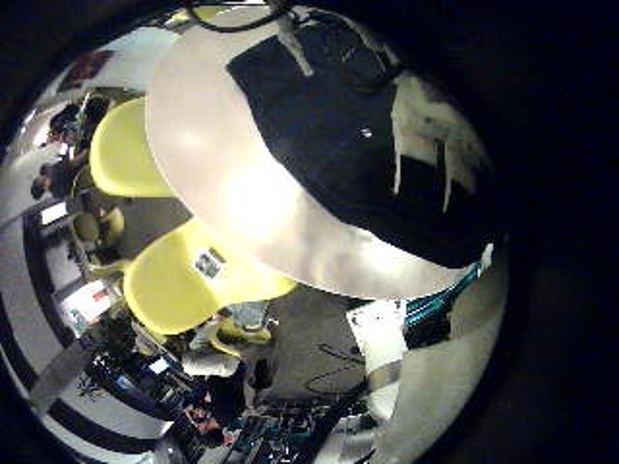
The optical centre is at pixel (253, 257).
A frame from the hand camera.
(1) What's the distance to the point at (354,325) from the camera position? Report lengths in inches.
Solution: 10
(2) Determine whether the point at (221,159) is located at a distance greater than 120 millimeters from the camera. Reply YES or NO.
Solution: YES
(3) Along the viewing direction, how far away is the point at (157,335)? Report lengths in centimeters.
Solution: 135
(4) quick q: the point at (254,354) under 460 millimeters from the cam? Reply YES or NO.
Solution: NO
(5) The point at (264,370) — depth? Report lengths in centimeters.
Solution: 117
